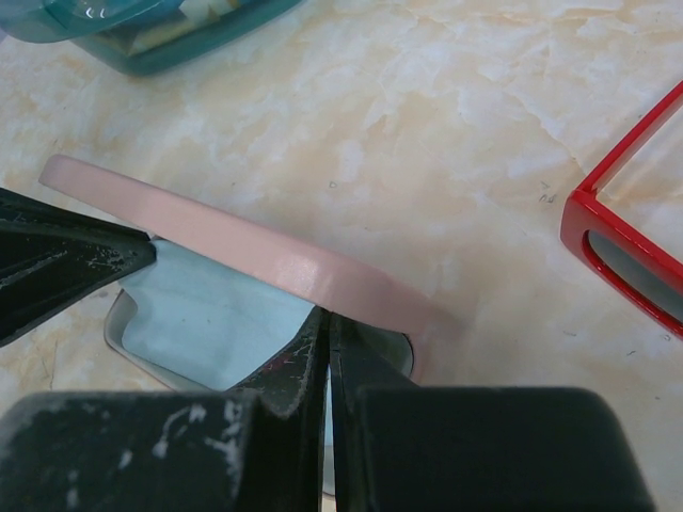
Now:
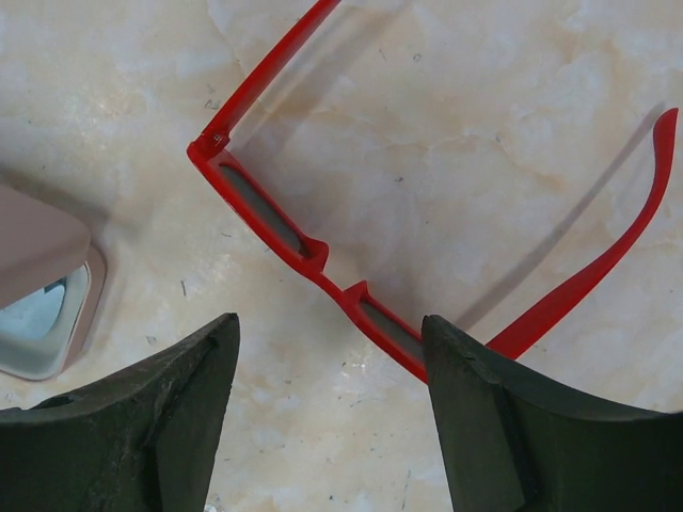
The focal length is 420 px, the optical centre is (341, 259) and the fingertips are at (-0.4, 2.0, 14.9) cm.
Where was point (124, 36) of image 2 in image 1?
[459, 154]
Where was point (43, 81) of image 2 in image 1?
[383, 195]
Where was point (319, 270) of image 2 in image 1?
out of view
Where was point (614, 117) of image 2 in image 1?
out of view
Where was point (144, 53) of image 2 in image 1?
[477, 164]
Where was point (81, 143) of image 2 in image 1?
[410, 242]
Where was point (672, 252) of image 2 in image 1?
out of view
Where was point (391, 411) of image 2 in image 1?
out of view
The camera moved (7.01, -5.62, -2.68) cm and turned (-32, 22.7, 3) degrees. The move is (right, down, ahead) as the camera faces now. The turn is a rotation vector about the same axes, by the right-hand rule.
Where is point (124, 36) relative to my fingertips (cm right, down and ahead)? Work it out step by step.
Same point in image 1: (459, 154)
Lens distortion: small
Without the rotation = (459, 154) rotated by (32, -22.7, -3) degrees = (281, -172)
Parallax in y = -172 - 36 = -208 px
Pixels from centre = -172 - 259 = -431 px
Depth = (focal length * move down - pixels from centre * move ahead) / parallax = (420 * (-5.62) - (-431) * (-2.68)) / (-208) = (-2360.4 - 1155.08) / (-208) = -3515.48 / (-208) = 16.9 cm
Right of the camera ~ -8.9 cm
Down from the camera ~ -9.1 cm
Offset = (right, down, depth) - fingertips = (-8.9, -9.1, 16.9) - (-0.4, 2.0, 14.9) = (-8.5, -11.1, 2.0) cm
If I closed now, would that point be between the fingertips? no
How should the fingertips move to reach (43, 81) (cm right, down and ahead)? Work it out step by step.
Same point in image 1: (383, 195)
Lens distortion: small
Without the rotation = (383, 195) rotated by (32, -22.7, -3) degrees = (181, -115)
Parallax in y = -115 - 81 = -196 px
Pixels from centre = -115 - 259 = -374 px
Depth = (focal length * move down - pixels from centre * move ahead) / parallax = (420 * (-5.62) - (-374) * (-2.68)) / (-196) = (-2360.4 - 1002.32) / (-196) = -3362.72 / (-196) = 17.2 cm
Right of the camera ~ -12.4 cm
Down from the camera ~ -7.4 cm
Offset = (right, down, depth) - fingertips = (-12.4, -7.4, 17.2) - (-0.4, 2.0, 14.9) = (-12.0, -9.4, 2.3) cm
If I closed now, would that point be between the fingertips? no
